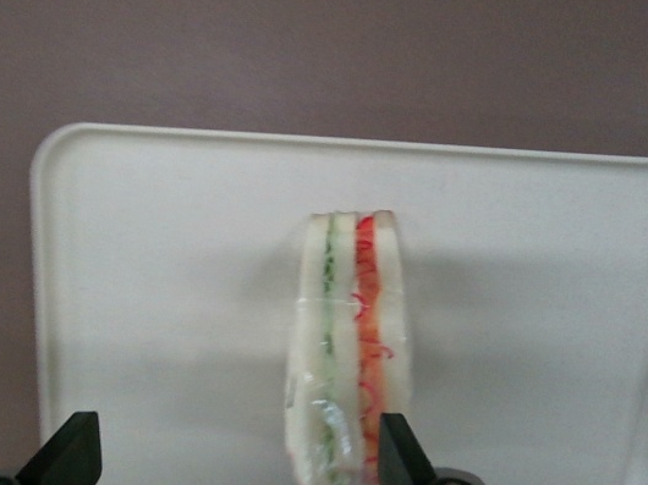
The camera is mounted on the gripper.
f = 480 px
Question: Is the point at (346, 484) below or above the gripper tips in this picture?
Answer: below

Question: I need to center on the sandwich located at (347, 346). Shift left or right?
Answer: right

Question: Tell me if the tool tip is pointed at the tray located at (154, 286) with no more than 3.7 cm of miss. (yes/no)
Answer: no

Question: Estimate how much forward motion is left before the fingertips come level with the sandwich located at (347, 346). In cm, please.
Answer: approx. 5 cm

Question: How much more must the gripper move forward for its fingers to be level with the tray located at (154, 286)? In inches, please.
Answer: approx. 5 in

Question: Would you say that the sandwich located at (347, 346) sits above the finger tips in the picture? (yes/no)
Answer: yes

